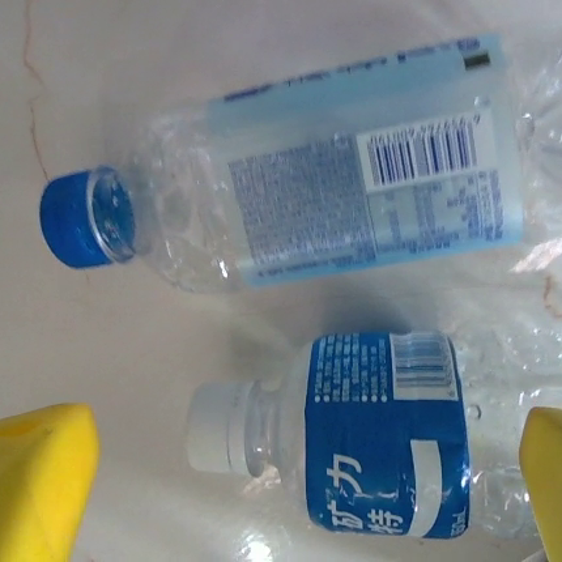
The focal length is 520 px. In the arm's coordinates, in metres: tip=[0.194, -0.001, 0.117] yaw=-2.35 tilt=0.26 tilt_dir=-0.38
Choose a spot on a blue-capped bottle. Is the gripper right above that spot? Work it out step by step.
Blue-capped bottle: at (452, 147)
Going straight down, the gripper lands at: (337, 275)
Gap right in the image ≈ 0.030 m
Gap up in the image ≈ 0.049 m
Image right, in the arm's axes = (cos(yaw), sin(yaw)) = (cos(-2.35), sin(-2.35)) = (-0.703, -0.711)
Image up, in the arm's axes = (-sin(yaw), cos(yaw)) = (0.711, -0.703)
Move = gap right × image right + gap up × image up = 0.030 × (-0.703, -0.711) + 0.049 × (0.711, -0.703) = (0.014, -0.056) m
New position = tip + move = (0.194, -0.001) + (0.014, -0.056) = (0.208, -0.057) m
Distance to move = √(0.014² + (-0.056)²) = 0.058 m
Lined up (within 0.02 m)? 0.058 ≥ 0.02, so no
